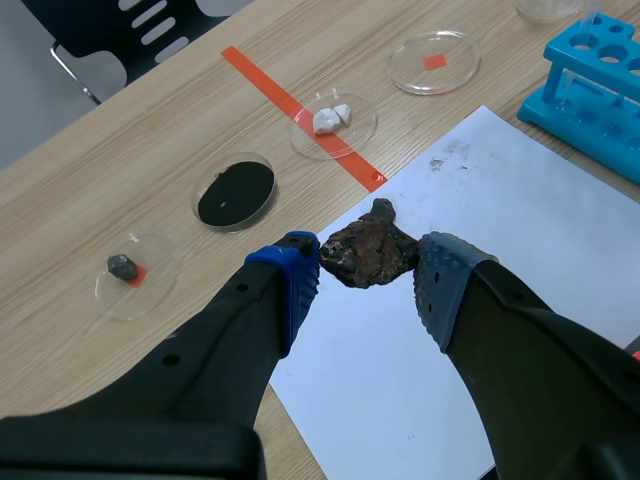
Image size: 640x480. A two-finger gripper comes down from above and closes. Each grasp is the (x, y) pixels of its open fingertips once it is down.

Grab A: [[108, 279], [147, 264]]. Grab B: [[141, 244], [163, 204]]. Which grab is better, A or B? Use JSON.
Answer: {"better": "A", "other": "misses"}

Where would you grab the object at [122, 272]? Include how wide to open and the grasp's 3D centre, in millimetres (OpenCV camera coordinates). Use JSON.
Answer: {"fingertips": [[109, 281], [146, 259]], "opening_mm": 42, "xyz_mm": [-191, 23, 382]}

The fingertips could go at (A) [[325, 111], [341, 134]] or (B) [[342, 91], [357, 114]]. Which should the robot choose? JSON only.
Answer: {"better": "A", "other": "slips"}

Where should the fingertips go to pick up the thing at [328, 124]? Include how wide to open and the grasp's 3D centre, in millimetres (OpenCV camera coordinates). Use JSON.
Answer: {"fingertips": [[319, 108], [349, 138]], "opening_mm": 60, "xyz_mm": [10, -129, 407]}

